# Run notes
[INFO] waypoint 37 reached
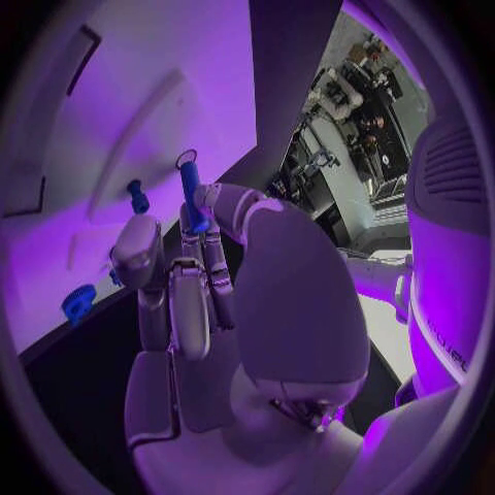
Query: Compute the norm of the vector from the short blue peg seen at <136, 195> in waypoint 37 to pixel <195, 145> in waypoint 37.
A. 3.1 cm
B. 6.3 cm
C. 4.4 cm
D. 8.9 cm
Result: B. 6.3 cm
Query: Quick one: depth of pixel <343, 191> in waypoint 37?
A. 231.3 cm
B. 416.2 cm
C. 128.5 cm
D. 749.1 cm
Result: A. 231.3 cm
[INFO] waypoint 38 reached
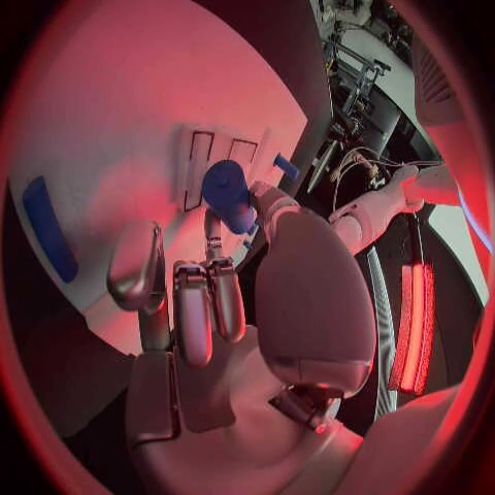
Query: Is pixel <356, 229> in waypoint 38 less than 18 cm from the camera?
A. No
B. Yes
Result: A. No
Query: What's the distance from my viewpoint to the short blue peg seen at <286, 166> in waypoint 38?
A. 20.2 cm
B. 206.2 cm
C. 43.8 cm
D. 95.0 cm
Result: A. 20.2 cm
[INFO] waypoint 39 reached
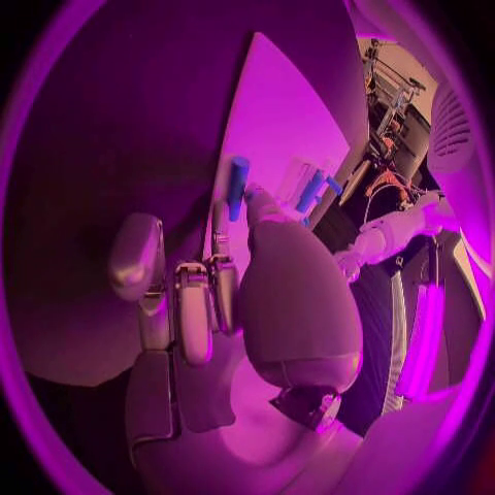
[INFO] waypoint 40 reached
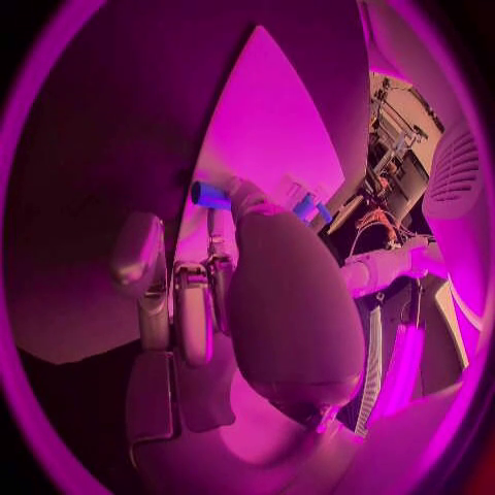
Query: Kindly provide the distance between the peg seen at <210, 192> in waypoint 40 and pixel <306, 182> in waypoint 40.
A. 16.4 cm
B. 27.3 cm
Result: A. 16.4 cm
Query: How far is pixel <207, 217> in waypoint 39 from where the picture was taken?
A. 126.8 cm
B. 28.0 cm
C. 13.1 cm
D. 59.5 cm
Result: C. 13.1 cm
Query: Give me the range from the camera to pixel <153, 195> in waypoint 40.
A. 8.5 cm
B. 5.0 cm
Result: A. 8.5 cm
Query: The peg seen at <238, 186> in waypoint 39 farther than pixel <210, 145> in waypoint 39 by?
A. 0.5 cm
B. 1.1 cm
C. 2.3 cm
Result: C. 2.3 cm
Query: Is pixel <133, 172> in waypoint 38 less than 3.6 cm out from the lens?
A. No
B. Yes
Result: A. No
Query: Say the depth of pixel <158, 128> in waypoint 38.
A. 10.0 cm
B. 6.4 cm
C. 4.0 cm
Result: B. 6.4 cm
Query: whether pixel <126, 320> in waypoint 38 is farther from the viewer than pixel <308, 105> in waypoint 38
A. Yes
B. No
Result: B. No
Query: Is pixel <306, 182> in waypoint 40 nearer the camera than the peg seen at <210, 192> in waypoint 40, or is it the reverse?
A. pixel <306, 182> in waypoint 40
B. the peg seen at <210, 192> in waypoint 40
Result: B. the peg seen at <210, 192> in waypoint 40
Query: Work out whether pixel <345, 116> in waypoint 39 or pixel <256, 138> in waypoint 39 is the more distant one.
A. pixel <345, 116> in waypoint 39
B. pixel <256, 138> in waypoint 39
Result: A. pixel <345, 116> in waypoint 39
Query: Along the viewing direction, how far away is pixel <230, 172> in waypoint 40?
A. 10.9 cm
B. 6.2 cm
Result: A. 10.9 cm
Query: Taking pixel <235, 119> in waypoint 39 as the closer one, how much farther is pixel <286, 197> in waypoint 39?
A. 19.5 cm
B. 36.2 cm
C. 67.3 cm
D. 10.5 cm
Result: D. 10.5 cm
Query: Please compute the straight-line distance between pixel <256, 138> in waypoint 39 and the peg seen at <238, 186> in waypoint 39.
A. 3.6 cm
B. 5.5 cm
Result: A. 3.6 cm
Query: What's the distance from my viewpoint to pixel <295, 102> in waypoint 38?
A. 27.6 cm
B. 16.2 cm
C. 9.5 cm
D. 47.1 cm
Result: B. 16.2 cm
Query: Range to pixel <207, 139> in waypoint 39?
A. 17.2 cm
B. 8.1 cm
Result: B. 8.1 cm
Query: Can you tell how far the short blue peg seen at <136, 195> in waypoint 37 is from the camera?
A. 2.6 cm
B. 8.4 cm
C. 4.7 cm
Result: B. 8.4 cm
